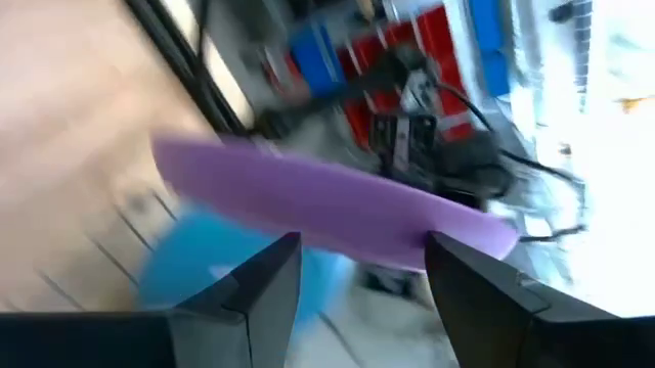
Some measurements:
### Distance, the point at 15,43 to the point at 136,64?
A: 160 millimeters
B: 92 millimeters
A: 160 millimeters

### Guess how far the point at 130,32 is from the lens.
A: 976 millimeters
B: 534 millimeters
B: 534 millimeters

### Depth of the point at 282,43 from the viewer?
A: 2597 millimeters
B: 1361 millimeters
A: 2597 millimeters

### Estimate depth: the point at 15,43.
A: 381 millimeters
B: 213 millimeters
A: 381 millimeters

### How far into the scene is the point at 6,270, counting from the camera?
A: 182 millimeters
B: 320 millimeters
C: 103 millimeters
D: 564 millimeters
B: 320 millimeters

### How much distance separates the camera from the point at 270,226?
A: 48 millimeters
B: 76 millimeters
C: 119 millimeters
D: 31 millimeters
C: 119 millimeters

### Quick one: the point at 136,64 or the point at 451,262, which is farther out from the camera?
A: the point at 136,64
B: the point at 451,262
A: the point at 136,64

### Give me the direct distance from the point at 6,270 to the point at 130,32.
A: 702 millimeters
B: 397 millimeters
B: 397 millimeters

